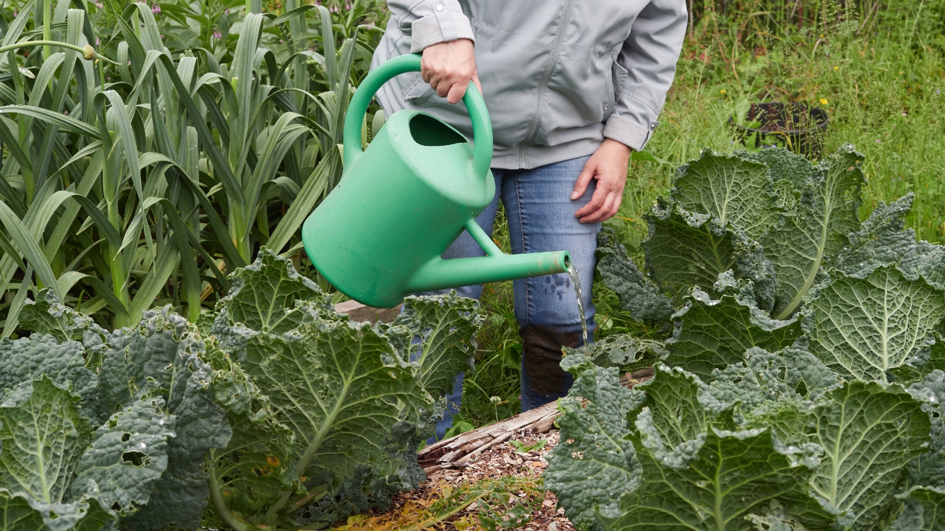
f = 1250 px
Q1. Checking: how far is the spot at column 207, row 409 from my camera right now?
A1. About 5.9 feet.

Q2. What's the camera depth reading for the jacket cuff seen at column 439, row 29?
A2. About 7.2 feet.

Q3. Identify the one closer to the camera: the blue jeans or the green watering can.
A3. The green watering can.

